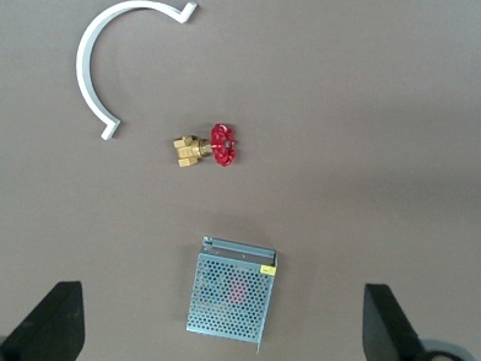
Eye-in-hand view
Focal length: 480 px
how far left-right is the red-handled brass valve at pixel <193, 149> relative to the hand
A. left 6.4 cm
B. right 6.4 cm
A.
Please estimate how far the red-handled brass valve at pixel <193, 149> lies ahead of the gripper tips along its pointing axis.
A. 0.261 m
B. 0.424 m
B.
